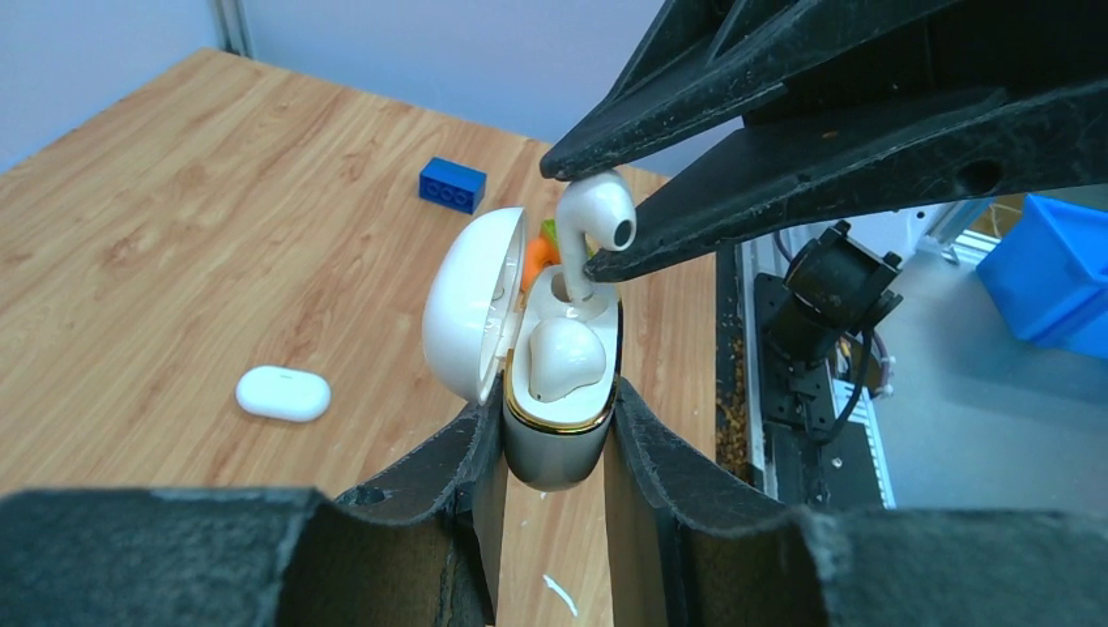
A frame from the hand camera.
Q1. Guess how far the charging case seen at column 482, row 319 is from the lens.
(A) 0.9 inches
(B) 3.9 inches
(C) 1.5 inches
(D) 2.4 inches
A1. (B) 3.9 inches

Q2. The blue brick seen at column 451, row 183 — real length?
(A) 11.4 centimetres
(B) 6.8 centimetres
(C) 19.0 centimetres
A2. (B) 6.8 centimetres

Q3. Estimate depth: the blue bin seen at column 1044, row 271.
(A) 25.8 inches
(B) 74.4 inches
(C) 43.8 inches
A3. (A) 25.8 inches

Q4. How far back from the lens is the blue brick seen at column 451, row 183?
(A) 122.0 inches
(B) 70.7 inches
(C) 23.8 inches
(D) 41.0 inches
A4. (C) 23.8 inches

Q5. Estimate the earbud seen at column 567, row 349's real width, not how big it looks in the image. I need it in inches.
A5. 0.6 inches

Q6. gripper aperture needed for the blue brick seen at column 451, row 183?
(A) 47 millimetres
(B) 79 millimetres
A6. (A) 47 millimetres

